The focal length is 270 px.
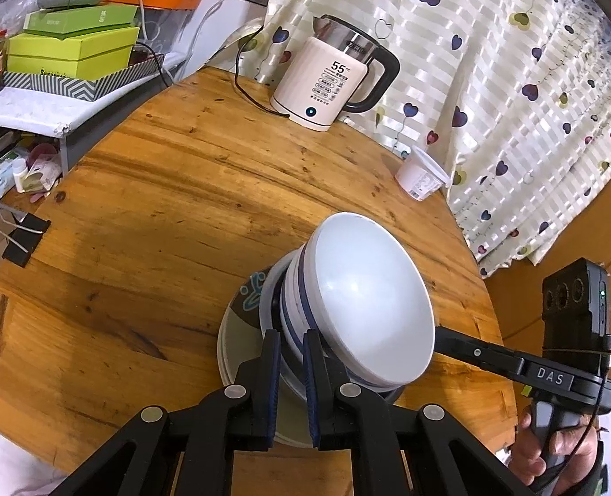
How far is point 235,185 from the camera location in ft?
0.98

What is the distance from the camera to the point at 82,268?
0.16 metres

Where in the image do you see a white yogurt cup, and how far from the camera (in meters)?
(421, 179), 0.535 meters

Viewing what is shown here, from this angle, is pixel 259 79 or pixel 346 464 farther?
pixel 259 79

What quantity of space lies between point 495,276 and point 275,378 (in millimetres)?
1322

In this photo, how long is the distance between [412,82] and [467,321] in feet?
2.06

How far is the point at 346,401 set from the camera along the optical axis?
2.77 inches

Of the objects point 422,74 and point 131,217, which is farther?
point 422,74

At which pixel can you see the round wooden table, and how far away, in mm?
(159, 221), 221 mm

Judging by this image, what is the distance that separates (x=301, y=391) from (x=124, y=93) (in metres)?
0.51

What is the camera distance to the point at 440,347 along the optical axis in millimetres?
171

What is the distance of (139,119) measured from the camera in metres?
0.29

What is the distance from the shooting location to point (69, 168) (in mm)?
297

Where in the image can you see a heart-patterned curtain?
(533, 84)

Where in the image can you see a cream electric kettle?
(331, 93)

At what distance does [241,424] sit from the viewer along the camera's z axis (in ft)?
0.21

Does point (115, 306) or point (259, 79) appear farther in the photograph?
point (259, 79)

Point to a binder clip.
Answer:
[22, 238]

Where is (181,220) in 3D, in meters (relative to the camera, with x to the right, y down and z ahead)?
(-0.116, -0.028, 0.234)

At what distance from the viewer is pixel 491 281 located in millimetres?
1055

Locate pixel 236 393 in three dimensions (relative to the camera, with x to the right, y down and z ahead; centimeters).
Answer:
(-2.1, 4.4, 7.2)

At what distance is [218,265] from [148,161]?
0.504ft
